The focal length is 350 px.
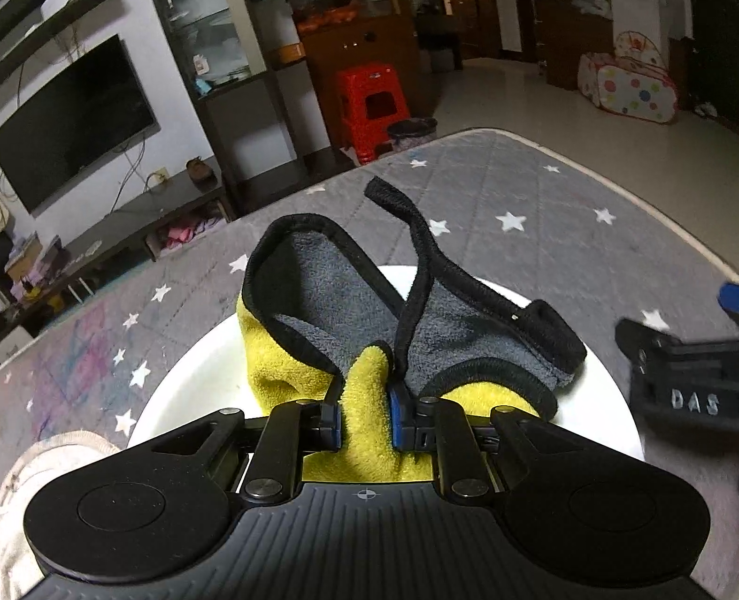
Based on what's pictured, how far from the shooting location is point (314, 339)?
0.138 meters

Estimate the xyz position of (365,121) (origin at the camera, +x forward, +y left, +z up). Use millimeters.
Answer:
(1604, 16, 902)

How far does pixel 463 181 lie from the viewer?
0.293 meters

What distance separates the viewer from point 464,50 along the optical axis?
3.614m

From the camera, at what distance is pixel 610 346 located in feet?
0.513

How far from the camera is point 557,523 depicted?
46 mm

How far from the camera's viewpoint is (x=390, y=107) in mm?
1612

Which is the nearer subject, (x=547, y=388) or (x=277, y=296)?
(x=547, y=388)

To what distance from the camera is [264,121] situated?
164.4cm

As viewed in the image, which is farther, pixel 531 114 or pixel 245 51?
pixel 531 114

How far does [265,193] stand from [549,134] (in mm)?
1674

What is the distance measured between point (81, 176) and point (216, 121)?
2.841 ft

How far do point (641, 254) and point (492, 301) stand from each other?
0.171 meters

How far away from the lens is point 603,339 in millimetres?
161

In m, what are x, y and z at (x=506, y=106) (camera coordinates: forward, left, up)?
(2.143, -1.008, 1.419)

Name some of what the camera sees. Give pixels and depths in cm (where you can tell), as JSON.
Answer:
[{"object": "cream cloth", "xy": [21, 487]}, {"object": "white bowl", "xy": [190, 370], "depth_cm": 15.6}, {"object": "yellow-and-grey cleaning cloth", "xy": [322, 295], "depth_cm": 16.4}, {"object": "grey star-patterned mat", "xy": [510, 192], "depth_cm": 27.0}]

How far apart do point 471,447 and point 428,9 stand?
5.156m

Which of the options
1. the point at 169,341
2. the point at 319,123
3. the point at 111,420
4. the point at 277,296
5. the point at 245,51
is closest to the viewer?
the point at 277,296
